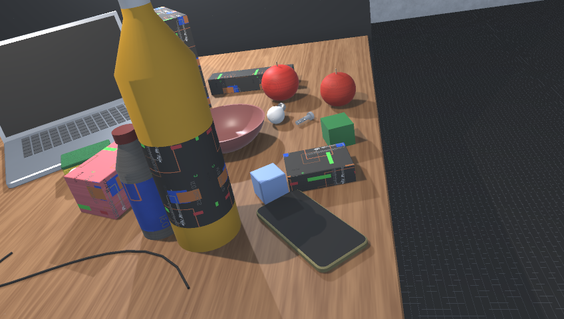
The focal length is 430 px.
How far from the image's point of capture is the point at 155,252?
0.564 m

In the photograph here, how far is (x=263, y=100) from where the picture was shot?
937 millimetres

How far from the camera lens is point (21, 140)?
0.937 metres

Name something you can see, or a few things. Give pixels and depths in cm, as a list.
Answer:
- bulb (277,113): 80.7 cm
- block (338,129): 69.5 cm
- box (319,167): 61.6 cm

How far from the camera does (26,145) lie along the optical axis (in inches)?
35.83

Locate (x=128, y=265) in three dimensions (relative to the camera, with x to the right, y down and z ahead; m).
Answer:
(-0.195, 0.134, 0.550)

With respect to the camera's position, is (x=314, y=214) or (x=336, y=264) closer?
(x=336, y=264)

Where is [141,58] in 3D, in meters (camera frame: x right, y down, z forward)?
(-0.138, -0.100, 0.429)

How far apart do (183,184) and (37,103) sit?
2.167 feet

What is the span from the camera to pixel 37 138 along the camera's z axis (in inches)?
36.69

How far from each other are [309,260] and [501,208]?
136.5 centimetres

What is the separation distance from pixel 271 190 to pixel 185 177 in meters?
0.148

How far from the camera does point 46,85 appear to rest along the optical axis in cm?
97.5

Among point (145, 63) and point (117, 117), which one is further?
point (117, 117)

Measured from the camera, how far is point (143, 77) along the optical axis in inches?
16.94

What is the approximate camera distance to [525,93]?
7.709ft

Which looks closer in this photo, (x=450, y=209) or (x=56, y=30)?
(x=56, y=30)

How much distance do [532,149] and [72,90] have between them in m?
1.816
